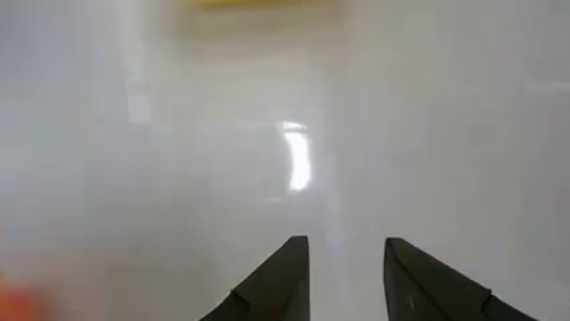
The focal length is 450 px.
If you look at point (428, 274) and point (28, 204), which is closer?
point (428, 274)

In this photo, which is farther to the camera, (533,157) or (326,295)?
(533,157)

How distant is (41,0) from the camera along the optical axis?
0.242 meters

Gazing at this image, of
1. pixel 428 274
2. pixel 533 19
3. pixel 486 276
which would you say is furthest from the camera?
pixel 533 19

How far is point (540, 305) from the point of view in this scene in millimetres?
265

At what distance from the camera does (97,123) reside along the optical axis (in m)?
0.240

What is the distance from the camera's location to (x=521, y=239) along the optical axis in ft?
0.877

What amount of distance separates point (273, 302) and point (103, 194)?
0.189 meters

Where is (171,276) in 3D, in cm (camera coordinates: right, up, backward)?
(-6.0, -6.1, -23.7)

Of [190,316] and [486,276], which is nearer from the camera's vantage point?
[190,316]

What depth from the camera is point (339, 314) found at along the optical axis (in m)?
0.247

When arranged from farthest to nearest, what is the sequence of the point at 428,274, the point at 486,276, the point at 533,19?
the point at 533,19 → the point at 486,276 → the point at 428,274

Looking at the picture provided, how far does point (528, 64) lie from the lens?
280 millimetres

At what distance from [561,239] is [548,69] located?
0.110 metres

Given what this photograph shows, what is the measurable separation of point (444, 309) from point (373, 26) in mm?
226

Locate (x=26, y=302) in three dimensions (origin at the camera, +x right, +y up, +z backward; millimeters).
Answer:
(-129, -71, -226)

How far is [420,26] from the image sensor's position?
0.891 ft

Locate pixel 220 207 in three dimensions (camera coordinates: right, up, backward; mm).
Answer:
(-34, -26, -244)

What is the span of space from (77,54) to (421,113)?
0.195 metres

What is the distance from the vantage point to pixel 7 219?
22.9 centimetres

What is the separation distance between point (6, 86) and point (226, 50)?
114 mm

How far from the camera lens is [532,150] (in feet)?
0.901

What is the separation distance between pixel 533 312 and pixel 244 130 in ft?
0.685
